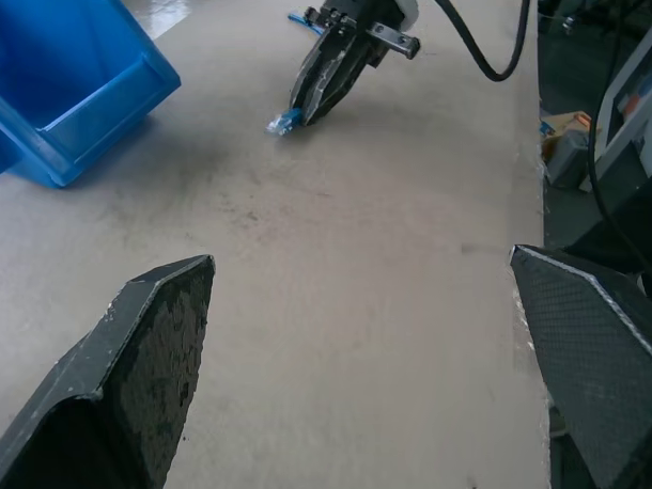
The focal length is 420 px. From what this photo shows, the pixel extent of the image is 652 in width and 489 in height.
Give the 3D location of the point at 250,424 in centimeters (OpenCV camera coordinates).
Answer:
(-3.1, 7.5, 17.5)

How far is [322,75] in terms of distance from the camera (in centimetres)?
29.1

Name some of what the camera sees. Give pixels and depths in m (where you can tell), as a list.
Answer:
- table [357, 257]: 0.237 m
- blue cable [284, 122]
- bin [70, 85]

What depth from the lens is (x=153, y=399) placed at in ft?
0.222

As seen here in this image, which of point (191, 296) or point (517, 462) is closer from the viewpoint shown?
point (191, 296)

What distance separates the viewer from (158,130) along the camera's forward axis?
29.3cm

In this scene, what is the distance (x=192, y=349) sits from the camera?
0.286 ft

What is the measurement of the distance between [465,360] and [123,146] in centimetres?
24.6

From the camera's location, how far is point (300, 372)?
191 millimetres

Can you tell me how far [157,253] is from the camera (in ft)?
0.741

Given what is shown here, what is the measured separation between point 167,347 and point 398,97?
314 millimetres

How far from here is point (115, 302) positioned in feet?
0.231

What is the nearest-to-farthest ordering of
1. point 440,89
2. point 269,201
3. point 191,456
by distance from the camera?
point 191,456, point 269,201, point 440,89

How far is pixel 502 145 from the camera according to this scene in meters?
0.315

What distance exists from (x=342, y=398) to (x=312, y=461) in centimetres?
2.9

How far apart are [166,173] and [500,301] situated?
21.2cm

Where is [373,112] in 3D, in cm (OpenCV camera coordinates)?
(3.7, -10.2, 32.7)

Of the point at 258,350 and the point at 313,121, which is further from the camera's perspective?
the point at 313,121
